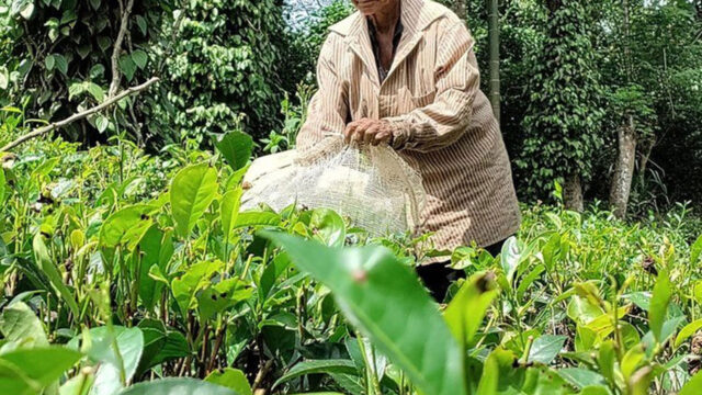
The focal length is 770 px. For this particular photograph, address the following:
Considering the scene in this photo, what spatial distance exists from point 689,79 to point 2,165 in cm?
1323

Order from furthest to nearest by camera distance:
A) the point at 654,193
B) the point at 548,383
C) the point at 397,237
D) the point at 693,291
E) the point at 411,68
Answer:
1. the point at 654,193
2. the point at 411,68
3. the point at 397,237
4. the point at 693,291
5. the point at 548,383

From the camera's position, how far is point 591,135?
38.2ft

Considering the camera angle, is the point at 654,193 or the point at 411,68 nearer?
the point at 411,68

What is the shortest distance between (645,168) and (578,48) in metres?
3.40

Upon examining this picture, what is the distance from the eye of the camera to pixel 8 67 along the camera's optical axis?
11.8 feet

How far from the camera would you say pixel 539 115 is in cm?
1184

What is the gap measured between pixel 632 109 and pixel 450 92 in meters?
11.2

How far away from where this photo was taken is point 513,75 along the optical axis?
13086 mm

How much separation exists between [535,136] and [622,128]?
1.73 m

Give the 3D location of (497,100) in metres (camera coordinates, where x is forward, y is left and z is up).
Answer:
(10.42, -1.98, 1.31)

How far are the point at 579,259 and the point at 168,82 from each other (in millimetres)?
9114

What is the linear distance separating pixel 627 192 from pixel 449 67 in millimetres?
10950

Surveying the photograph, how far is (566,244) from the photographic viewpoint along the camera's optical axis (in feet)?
2.91

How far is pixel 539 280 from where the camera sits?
130cm

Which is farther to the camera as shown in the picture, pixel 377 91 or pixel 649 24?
pixel 649 24

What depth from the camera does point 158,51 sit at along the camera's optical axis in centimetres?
427

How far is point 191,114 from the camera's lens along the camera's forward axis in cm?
954

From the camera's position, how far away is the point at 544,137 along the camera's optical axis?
1175cm

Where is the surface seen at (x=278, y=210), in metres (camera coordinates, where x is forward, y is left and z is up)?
(1.53, 0.14, -0.03)

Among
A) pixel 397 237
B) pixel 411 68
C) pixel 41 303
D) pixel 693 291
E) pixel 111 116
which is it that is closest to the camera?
pixel 41 303

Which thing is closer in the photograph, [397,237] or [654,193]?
[397,237]

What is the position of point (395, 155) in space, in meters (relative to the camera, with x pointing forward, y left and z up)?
(1.92, -0.11, 0.11)
